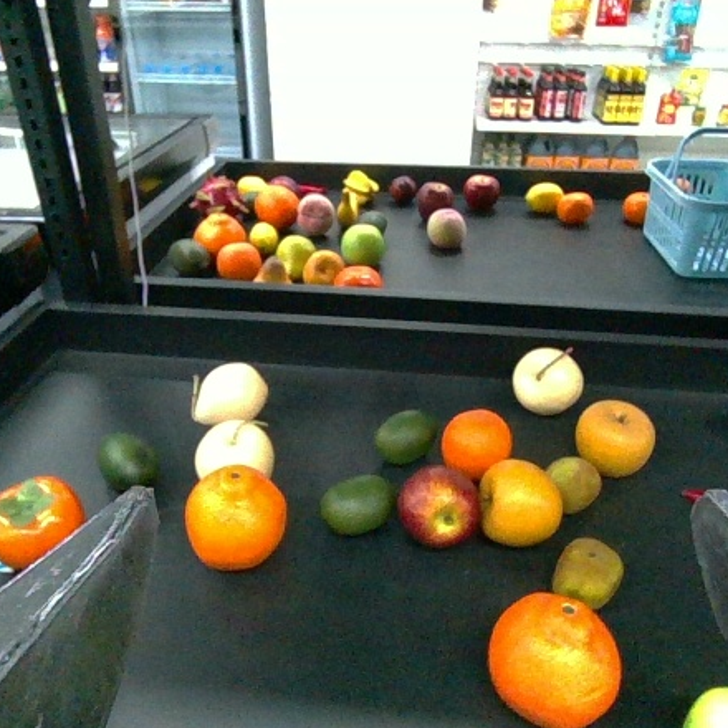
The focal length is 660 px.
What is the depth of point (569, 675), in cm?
47.4
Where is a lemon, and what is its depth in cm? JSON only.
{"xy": [543, 196], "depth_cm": 152.6}
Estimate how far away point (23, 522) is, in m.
0.60
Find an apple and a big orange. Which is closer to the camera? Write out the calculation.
Apple: at (437, 498), depth ≈ 64.5 cm
Big orange: at (555, 664), depth ≈ 47.8 cm
Comparison: 47.8 < 64.5
Closer to the camera: big orange
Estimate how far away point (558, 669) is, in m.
0.48
